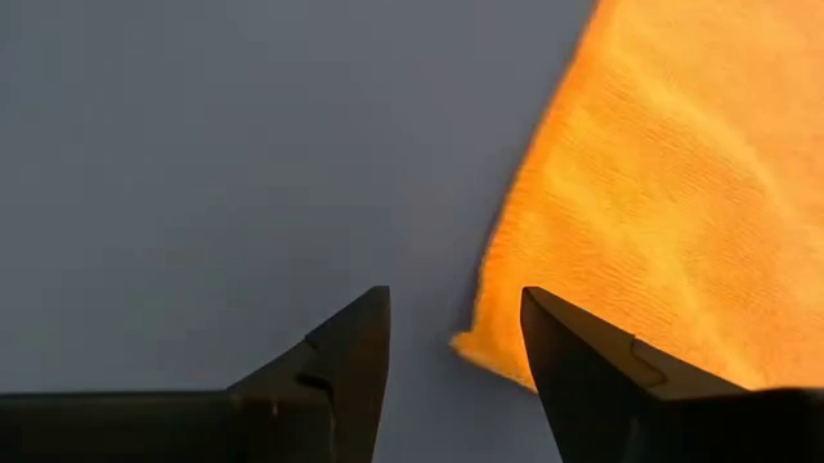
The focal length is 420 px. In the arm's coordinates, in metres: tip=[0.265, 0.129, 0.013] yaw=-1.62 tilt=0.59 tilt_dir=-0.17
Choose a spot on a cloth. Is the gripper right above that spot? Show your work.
Cloth: at (662, 223)
Going straight down, the gripper lands at: (445, 308)
Offset right in the image ≈ 0.072 m
Offset up in the image ≈ 0.028 m
Image right, in the arm's axes = (cos(yaw), sin(yaw)) = (cos(-1.62), sin(-1.62)) = (-0.049, -0.999)
Image up, in the arm's axes = (-sin(yaw), cos(yaw)) = (0.999, -0.049)
Move = offset right · image right + offset up · image up = 0.072 · (-0.049, -0.999) + 0.028 · (0.999, -0.049) = (0.024, -0.073) m
Target = tip + move = (0.265, 0.129) + (0.024, -0.073) = (0.289, 0.056) m
Distance to move = √(0.024² + (-0.073)²) = 0.077 m
Lined up (within 0.02 m)? 0.077 ≥ 0.02, so no
